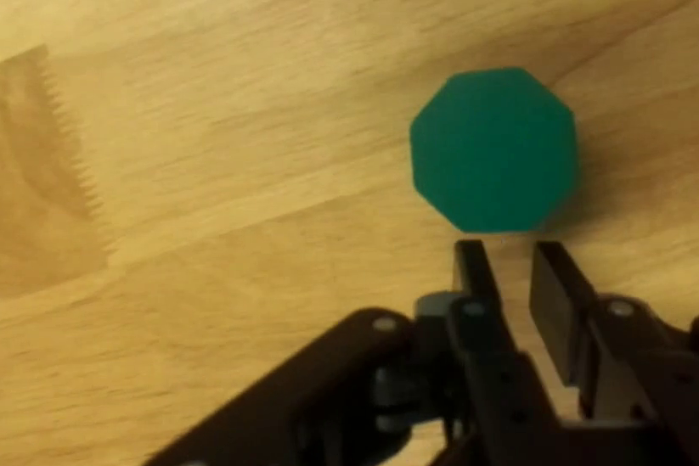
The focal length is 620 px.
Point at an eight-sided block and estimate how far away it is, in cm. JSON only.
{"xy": [494, 152], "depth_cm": 14.1}
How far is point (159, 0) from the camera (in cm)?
19.3
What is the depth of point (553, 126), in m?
0.139
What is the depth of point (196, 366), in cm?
21.0
